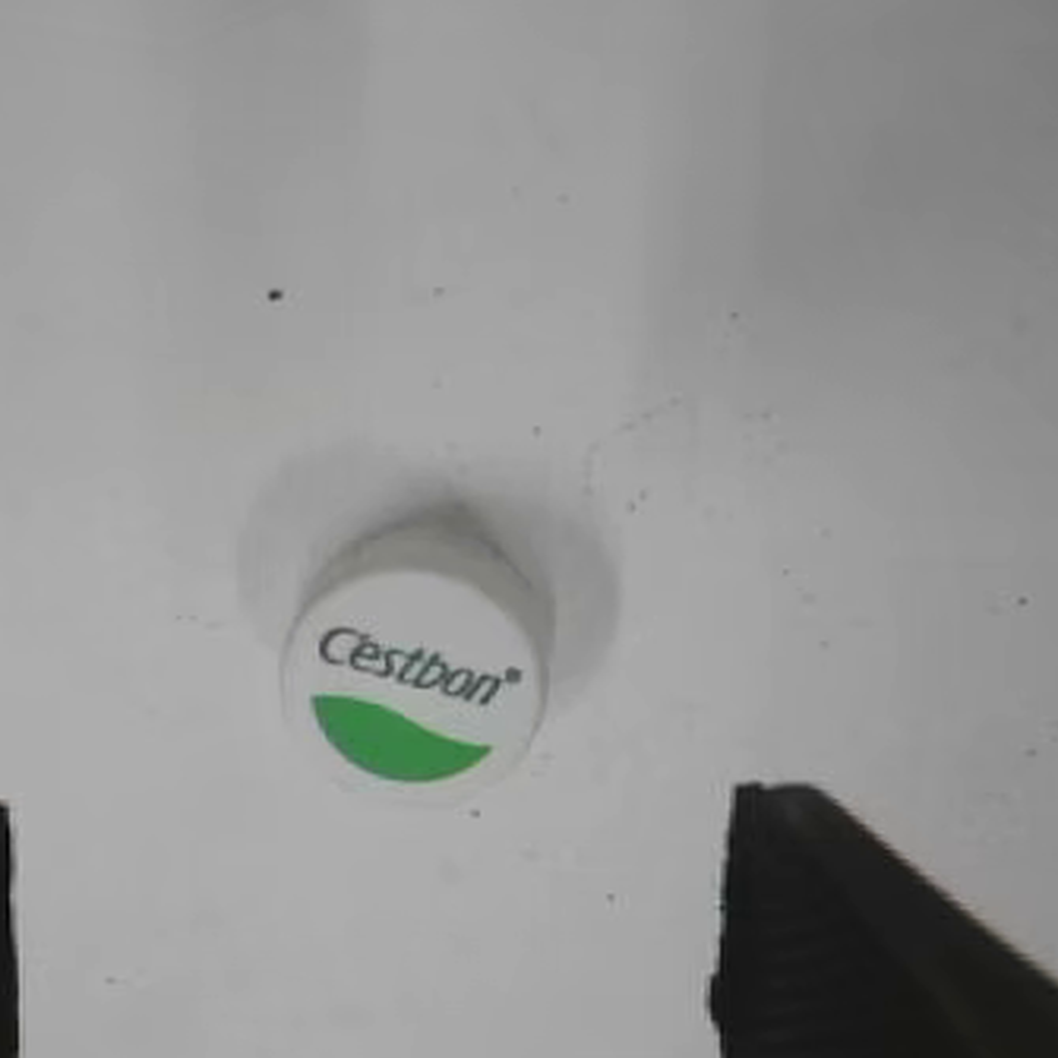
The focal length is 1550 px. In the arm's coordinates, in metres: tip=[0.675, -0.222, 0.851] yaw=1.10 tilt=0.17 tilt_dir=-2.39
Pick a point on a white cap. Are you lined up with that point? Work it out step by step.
White cap: at (418, 649)
Where the gripper would land: (450, 608)
Offset right in the picture ≈ -0.004 m
Offset up in the picture ≈ -0.005 m
Picture right, in the arm's axes = (cos(yaw), sin(yaw)) = (cos(1.10), sin(1.10)) = (0.454, 0.891)
Picture up, in the arm's axes = (-sin(yaw), cos(yaw)) = (-0.891, 0.454)
Move = offset right * picture right + offset up * picture up = -0.004 * (0.454, 0.891) + (-0.005) * (-0.891, 0.454) = (0.003, -0.006) m
Target = tip + move = (0.675, -0.222) + (0.003, -0.006) = (0.678, -0.228) m
Distance to move = sqrt(0.003^2 + (-0.006)^2) = 0.007 m
Lined up (within 0.02 m)? 0.007 < 0.02, so yes
